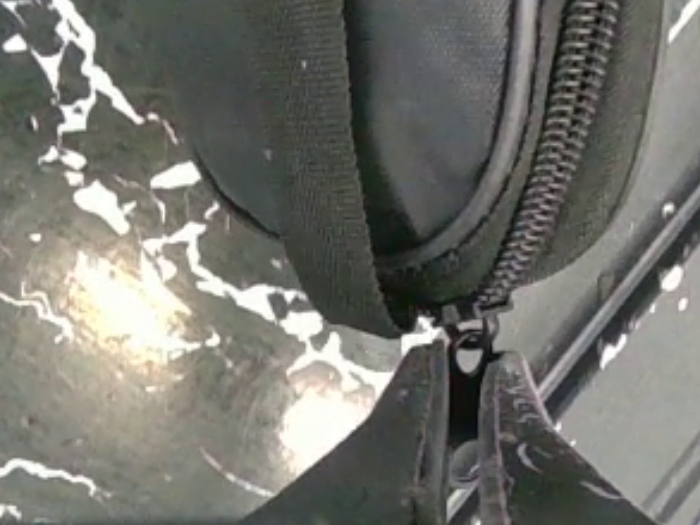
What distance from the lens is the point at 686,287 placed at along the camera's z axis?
10.03 inches

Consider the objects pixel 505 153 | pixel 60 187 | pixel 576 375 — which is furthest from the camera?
pixel 576 375

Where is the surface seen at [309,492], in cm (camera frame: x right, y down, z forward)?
(-0.4, 2.2, 8.9)

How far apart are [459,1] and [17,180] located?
5.67 inches

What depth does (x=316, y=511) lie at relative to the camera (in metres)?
0.083

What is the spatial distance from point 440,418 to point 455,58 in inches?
2.02

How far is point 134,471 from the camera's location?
25.3 cm

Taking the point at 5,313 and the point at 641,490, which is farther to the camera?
the point at 641,490

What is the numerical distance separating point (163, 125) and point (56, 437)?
8.5 cm

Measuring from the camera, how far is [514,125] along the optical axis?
0.431 ft

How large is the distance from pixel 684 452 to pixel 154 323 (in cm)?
15.4

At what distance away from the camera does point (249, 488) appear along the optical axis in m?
0.256

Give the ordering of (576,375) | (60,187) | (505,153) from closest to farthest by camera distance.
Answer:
(505,153), (60,187), (576,375)

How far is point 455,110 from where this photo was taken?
0.133 meters

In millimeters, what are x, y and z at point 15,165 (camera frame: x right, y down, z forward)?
(-79, -23, 234)

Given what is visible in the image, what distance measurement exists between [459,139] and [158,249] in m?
0.124

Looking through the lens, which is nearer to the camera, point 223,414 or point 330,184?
point 330,184

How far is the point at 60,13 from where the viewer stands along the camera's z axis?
0.228 m

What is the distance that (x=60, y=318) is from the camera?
0.243 m

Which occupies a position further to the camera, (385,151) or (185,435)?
(185,435)

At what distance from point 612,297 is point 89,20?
154mm

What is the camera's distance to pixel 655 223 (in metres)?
0.255

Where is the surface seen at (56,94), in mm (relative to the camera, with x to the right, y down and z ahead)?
(-69, -40, 232)
